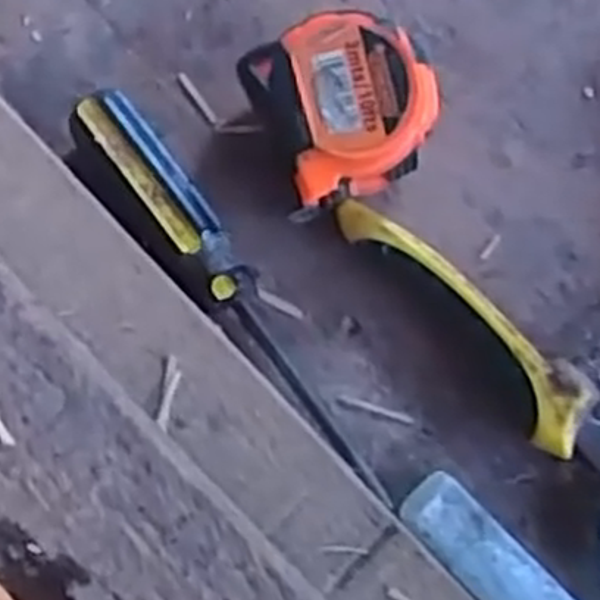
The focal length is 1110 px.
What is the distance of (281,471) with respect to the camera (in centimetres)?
34.9

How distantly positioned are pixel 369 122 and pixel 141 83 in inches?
3.67

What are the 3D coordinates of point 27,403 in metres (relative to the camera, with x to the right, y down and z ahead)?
(-0.074, 0.028, 0.300)

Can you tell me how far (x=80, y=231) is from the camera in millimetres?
363

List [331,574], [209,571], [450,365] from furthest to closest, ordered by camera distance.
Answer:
[450,365] > [331,574] > [209,571]

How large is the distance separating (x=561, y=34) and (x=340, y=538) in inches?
7.73

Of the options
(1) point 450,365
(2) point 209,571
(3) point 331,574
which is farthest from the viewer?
(1) point 450,365

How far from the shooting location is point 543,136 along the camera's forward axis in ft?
1.311

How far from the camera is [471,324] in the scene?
37.3 centimetres

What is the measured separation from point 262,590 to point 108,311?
0.111m

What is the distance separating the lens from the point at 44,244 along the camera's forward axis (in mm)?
361

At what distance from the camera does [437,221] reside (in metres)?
0.395

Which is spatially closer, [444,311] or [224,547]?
[224,547]

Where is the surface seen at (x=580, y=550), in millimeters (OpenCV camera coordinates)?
(92, 83, 369)

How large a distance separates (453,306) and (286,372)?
0.061m

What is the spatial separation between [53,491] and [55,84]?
17.2 cm

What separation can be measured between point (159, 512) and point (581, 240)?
0.184 meters

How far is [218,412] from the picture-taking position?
350 mm

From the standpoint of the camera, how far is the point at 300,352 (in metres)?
0.384

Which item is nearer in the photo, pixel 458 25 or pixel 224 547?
pixel 224 547

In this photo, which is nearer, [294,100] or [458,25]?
[294,100]

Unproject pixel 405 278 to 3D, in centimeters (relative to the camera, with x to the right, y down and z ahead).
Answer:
(3.6, -0.7, 37.9)

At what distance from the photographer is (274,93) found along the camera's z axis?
0.372m
